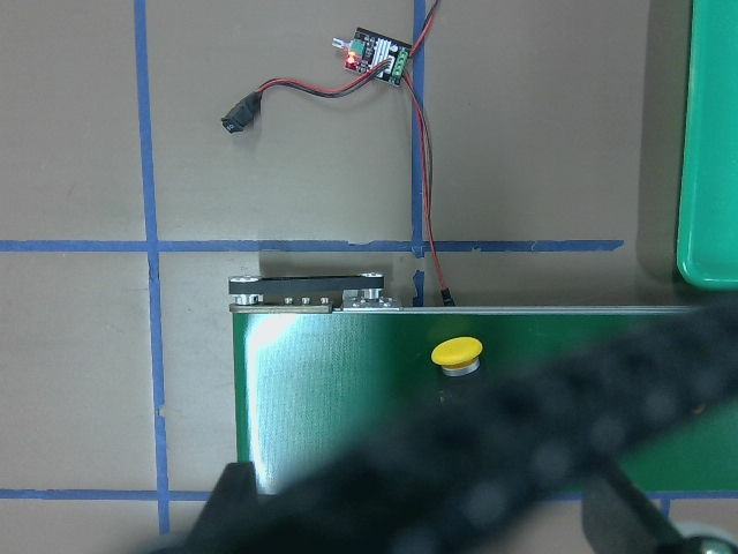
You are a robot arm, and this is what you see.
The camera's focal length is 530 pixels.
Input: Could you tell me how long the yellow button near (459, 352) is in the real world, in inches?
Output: It's about 1.5 inches long.
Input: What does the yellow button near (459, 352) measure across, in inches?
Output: About 0.9 inches across.
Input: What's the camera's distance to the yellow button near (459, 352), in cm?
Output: I'd say 41.4 centimetres.
